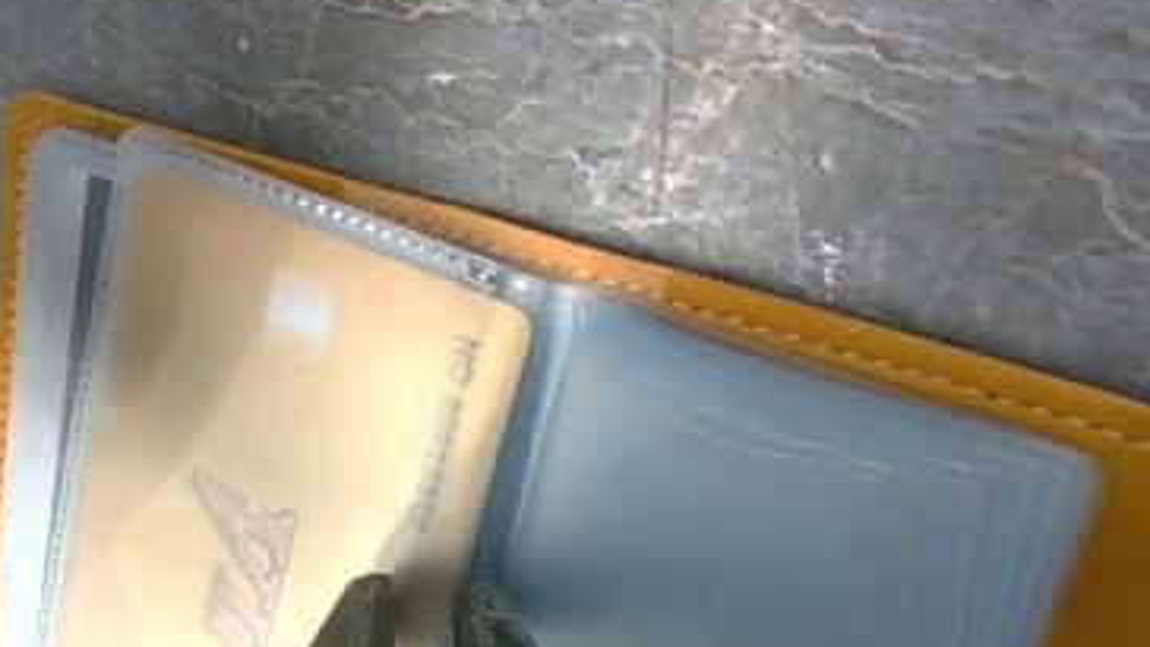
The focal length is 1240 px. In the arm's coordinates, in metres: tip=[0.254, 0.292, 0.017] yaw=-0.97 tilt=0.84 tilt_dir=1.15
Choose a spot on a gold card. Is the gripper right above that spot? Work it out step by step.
Gold card: pixel (295, 408)
Spot straight below the gripper: (457, 589)
Gap right in the picture ≈ -0.017 m
Gap up in the picture ≈ 0.024 m
Picture right, in the arm's axes = (cos(yaw), sin(yaw)) = (cos(-0.97), sin(-0.97)) = (0.565, -0.825)
Picture up, in the arm's axes = (-sin(yaw), cos(yaw)) = (0.825, 0.565)
Move = gap right × picture right + gap up × picture up = -0.017 × (0.565, -0.825) + 0.024 × (0.825, 0.565) = (0.010, 0.028) m
Target = tip + move = (0.254, 0.292) + (0.010, 0.028) = (0.264, 0.320) m
Length of the move = √(0.010² + 0.028²) = 0.030 m
Lined up (within 0.02 m)? 0.030 ≥ 0.02, so no
